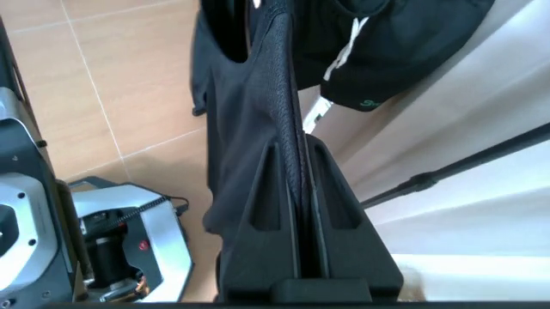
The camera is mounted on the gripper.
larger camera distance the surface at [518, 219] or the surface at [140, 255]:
the surface at [140, 255]
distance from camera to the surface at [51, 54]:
126.3 cm
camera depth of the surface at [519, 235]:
60.7 cm
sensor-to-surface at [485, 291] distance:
73.6 cm
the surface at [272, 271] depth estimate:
6.8 cm
